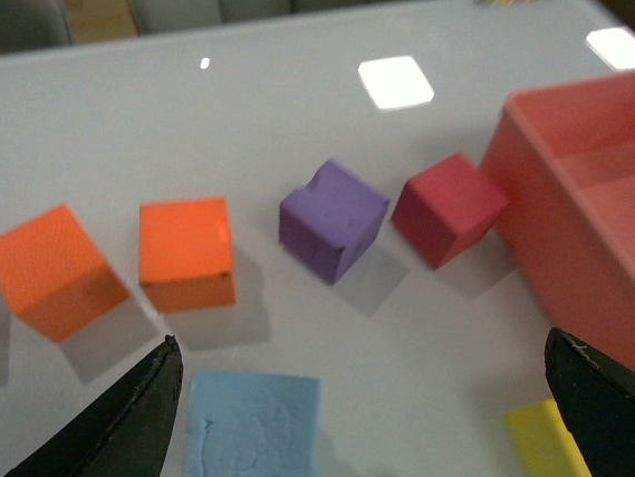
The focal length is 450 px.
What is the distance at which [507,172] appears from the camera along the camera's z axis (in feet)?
1.17

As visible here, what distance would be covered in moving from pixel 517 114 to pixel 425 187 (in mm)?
85

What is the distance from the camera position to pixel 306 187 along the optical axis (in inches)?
13.01

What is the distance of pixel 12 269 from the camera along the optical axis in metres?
0.27

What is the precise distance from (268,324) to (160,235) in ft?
0.34

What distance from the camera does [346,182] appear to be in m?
0.34

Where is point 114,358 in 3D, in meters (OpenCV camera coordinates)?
(-0.145, 0.085, 0.314)

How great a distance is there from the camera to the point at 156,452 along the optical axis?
0.09 m

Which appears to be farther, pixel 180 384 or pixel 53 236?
pixel 53 236

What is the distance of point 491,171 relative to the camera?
1.231ft

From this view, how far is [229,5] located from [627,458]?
713 millimetres

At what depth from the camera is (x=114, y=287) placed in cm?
31.2

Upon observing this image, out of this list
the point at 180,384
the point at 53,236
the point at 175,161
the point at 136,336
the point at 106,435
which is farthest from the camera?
the point at 175,161

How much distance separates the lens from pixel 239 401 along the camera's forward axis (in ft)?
0.65

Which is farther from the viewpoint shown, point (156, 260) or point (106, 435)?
point (156, 260)

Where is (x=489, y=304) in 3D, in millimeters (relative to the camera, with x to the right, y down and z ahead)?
(140, 54, 365)

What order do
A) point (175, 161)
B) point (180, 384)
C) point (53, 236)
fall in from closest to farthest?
point (180, 384), point (53, 236), point (175, 161)

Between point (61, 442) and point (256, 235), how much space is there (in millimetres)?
309

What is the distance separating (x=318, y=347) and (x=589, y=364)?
260mm

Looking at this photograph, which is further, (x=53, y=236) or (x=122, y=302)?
(x=122, y=302)

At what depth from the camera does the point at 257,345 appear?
1.079ft

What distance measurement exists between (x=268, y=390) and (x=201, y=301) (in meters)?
0.14

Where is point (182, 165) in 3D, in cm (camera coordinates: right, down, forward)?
(-12.3, -6.6, 40.3)
